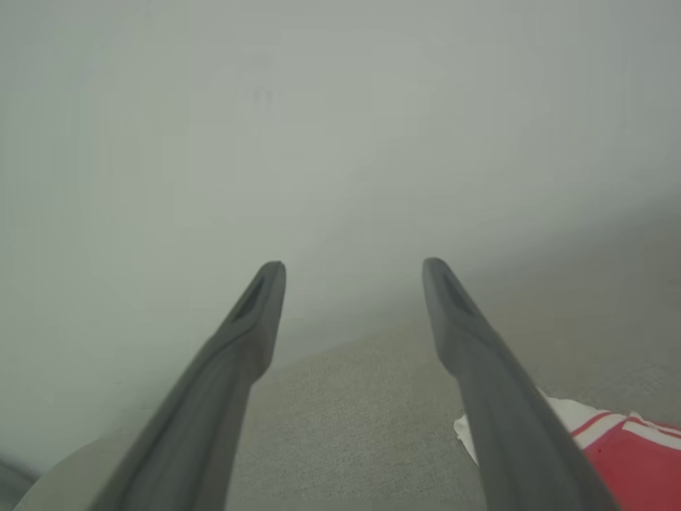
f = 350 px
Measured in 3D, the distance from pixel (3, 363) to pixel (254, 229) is 17 inches.
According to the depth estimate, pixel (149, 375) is 22 inches from the camera.
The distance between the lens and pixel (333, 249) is 20 inches.
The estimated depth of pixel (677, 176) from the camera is 21 inches.
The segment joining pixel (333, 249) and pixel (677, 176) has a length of 24 inches.
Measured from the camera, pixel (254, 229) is 19 inches away.
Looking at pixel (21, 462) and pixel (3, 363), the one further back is pixel (21, 462).
